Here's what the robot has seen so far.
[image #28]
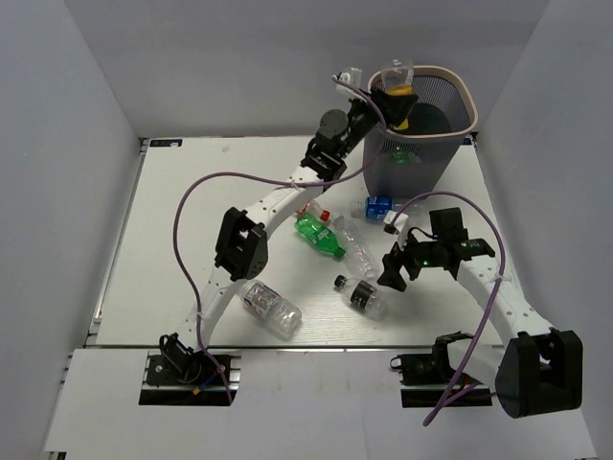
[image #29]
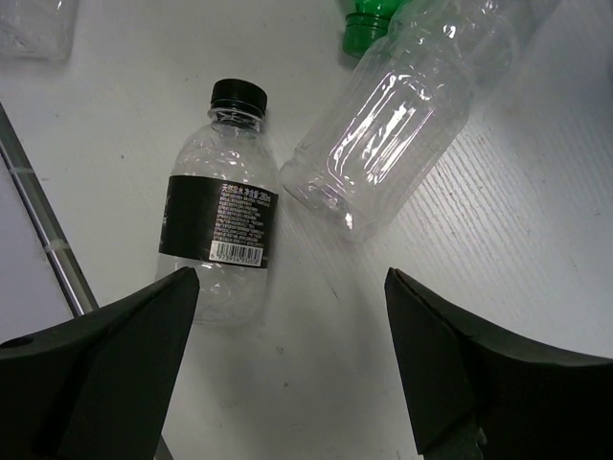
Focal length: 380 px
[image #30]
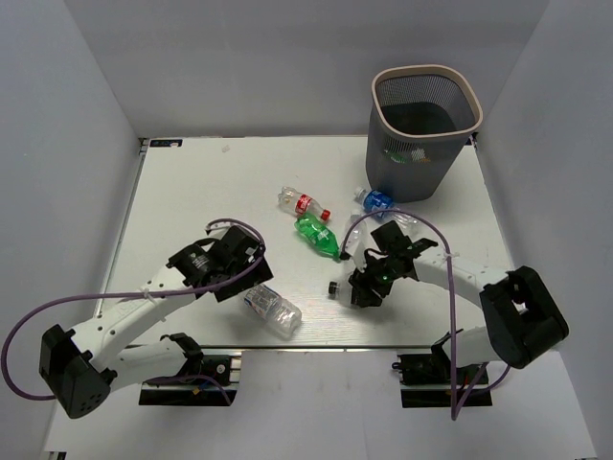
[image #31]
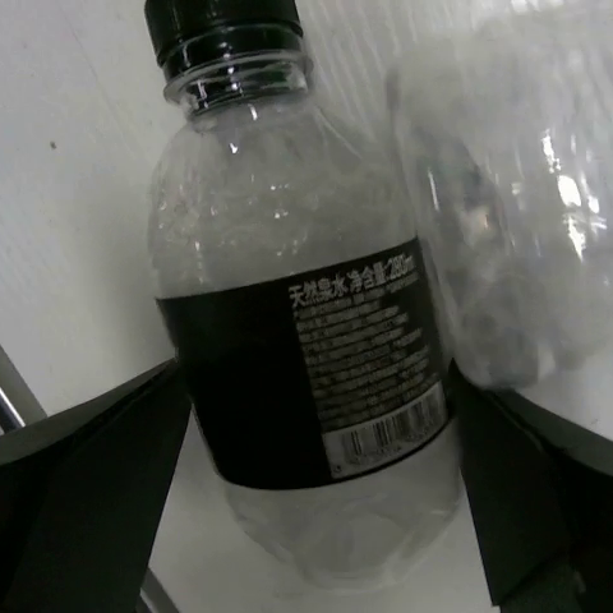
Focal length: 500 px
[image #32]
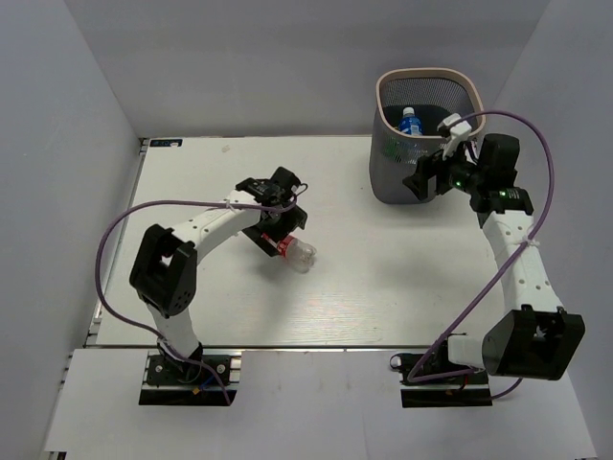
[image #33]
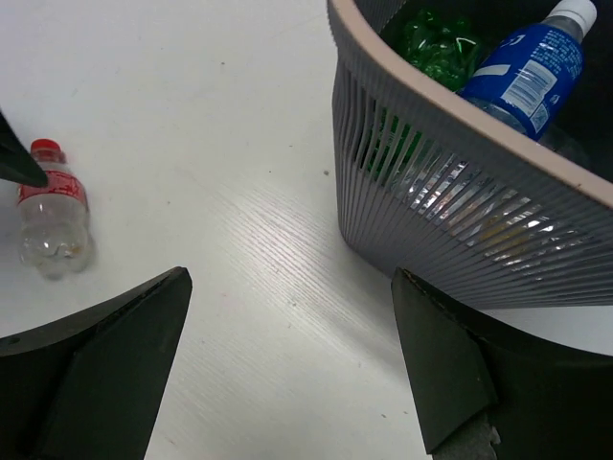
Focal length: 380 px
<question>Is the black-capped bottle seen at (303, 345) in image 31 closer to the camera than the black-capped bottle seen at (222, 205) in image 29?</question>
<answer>Yep</answer>
